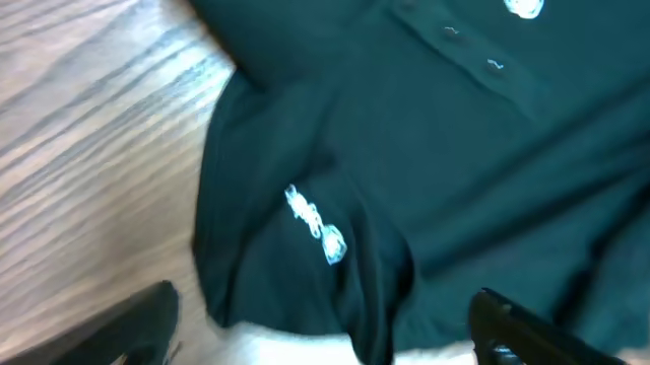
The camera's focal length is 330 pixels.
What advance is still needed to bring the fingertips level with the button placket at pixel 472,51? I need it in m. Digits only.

0.170

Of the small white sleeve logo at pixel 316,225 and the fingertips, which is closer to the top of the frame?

the small white sleeve logo at pixel 316,225

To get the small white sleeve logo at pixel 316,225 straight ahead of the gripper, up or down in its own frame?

down

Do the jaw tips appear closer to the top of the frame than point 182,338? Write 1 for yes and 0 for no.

1

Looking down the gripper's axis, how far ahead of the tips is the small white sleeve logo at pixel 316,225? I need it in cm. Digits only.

9.4

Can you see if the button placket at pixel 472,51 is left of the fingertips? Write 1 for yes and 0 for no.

0

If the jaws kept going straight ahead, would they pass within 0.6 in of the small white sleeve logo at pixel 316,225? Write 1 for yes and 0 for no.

0

